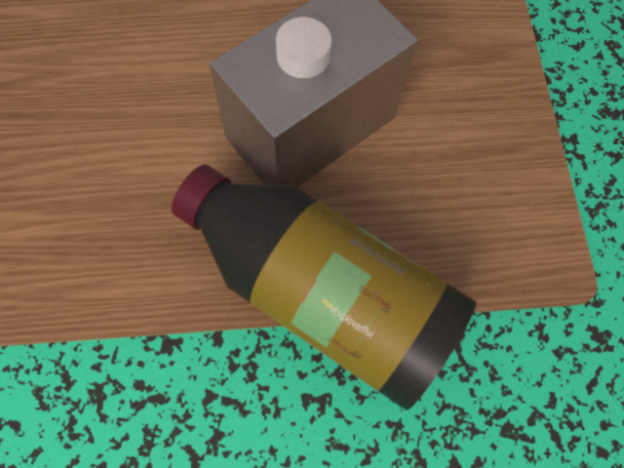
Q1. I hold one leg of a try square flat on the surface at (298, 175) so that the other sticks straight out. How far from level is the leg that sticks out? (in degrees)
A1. 0°.

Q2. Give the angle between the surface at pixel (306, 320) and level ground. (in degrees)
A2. 57°.

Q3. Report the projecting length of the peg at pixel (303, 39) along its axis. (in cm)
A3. 1.1 centimetres.

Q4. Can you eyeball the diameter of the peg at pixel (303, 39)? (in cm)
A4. 2.5 centimetres.

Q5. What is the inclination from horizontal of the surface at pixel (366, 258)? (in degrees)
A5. 21°.

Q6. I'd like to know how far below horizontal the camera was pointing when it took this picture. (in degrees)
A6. 70°.

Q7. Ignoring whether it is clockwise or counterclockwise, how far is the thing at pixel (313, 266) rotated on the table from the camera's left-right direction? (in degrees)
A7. 34°.

